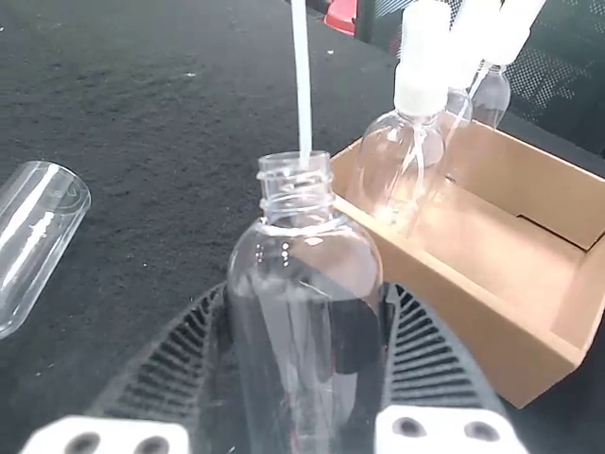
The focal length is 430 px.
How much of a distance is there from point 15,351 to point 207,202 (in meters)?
0.13

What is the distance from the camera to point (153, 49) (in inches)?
16.03

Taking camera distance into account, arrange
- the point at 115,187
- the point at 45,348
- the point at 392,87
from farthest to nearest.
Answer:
the point at 392,87, the point at 115,187, the point at 45,348

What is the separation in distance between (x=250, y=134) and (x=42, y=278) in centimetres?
17.9

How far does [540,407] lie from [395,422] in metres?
0.18

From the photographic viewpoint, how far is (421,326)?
0.11 meters

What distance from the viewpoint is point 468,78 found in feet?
0.72

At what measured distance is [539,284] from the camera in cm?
26.0

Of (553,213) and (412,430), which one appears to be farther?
(553,213)

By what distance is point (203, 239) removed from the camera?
0.842 ft

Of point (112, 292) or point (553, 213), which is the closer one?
point (112, 292)

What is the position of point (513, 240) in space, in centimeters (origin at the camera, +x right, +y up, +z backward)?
(14.3, -1.2, -28.3)

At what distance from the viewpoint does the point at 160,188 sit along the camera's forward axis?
0.923 feet

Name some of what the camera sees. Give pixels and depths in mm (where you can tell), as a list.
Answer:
- clear bottle [302, 285]
- clear cylinder [33, 237]
- box floor [492, 256]: 271 mm
- thin dip tube [301, 77]

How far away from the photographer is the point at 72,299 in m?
0.22

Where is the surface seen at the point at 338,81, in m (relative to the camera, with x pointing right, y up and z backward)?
(0.040, 0.133, -0.406)

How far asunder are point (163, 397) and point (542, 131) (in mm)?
406

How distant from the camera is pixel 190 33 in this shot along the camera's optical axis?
0.44 metres
